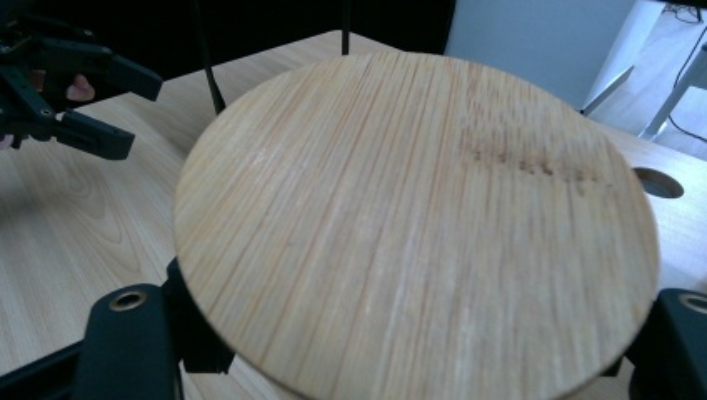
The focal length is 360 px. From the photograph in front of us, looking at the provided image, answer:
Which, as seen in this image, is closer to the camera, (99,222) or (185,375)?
(185,375)

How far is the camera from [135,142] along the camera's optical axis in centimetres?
37.1

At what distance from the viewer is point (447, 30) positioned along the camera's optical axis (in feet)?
5.729

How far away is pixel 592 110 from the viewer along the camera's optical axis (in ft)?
5.370

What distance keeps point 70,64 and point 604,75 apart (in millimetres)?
1791

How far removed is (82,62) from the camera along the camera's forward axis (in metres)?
0.271

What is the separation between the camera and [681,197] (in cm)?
31.9

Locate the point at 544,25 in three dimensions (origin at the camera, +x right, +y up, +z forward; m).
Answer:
(0.765, 0.698, 1.439)

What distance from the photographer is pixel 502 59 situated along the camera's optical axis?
160.5 centimetres

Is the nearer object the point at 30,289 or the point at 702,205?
the point at 30,289

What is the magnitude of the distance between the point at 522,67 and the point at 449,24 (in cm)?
41.9

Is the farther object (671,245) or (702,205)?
(702,205)

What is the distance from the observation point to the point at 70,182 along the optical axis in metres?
0.323

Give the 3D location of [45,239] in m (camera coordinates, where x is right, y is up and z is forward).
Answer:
(-0.234, -0.030, 0.274)

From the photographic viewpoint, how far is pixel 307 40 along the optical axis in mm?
604

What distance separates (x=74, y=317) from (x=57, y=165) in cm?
18.8

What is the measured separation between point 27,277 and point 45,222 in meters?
0.056
